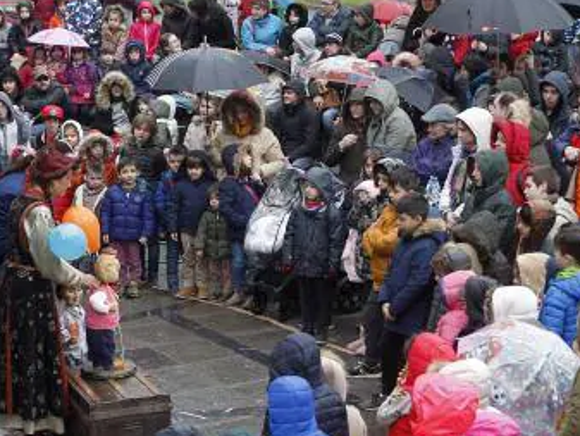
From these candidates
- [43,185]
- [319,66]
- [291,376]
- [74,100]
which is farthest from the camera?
[74,100]

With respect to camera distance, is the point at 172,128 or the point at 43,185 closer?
the point at 43,185

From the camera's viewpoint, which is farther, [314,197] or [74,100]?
[74,100]

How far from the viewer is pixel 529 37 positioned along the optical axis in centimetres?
1632

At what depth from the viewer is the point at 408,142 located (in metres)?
13.3

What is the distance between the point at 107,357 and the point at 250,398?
1331 mm

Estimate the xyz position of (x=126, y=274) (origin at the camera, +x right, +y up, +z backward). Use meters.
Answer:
(-1.46, -0.51, -13.95)

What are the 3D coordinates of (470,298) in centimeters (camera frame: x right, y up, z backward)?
(107, -48, -919)

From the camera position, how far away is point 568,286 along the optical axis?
357 inches

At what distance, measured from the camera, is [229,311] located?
13503mm

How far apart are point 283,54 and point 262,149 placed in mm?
5757

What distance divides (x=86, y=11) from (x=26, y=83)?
182 centimetres

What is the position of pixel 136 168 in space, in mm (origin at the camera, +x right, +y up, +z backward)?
(-1354, 440, -13867)

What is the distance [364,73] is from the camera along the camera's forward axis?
46.7 ft

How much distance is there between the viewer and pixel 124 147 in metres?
14.5

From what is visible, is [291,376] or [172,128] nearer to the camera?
[291,376]

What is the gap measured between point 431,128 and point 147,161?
2769mm

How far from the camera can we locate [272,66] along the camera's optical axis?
1752cm

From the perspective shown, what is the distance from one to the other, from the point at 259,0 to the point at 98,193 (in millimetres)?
6812

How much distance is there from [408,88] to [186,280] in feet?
9.20

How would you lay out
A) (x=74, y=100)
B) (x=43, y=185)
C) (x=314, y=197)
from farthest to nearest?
(x=74, y=100) → (x=314, y=197) → (x=43, y=185)

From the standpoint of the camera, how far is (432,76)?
15388 mm

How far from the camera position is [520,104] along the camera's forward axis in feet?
40.8
